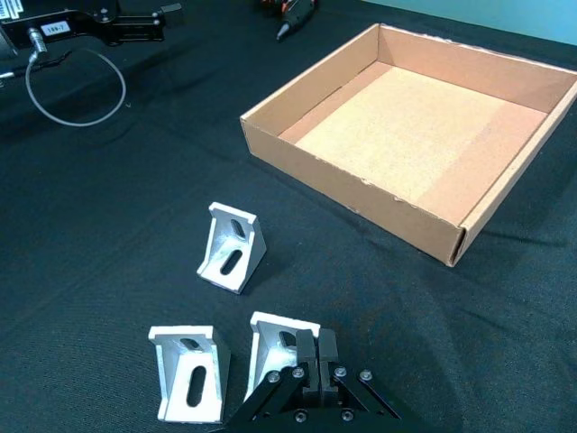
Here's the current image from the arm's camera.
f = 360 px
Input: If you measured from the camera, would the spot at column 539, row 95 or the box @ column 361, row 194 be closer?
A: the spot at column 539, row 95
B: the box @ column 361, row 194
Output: B: the box @ column 361, row 194
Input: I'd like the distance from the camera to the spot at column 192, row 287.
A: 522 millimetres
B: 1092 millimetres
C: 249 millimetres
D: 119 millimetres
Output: C: 249 millimetres
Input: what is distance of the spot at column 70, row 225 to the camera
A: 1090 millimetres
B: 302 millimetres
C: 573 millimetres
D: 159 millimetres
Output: B: 302 millimetres
